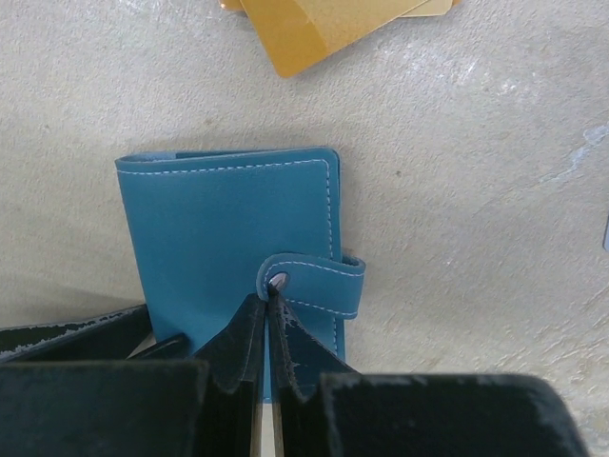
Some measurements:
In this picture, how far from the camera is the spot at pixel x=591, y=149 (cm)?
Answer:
About 14.2 cm.
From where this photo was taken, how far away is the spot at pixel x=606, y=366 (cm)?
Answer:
It's about 17.4 cm away.
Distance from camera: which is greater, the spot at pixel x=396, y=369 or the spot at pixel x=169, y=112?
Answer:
That's the spot at pixel x=396, y=369.
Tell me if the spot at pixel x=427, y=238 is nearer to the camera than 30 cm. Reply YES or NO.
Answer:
YES
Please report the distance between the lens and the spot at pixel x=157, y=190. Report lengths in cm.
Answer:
Approximately 14.2 cm.
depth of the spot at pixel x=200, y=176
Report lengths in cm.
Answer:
Somewhere near 14.0 cm.
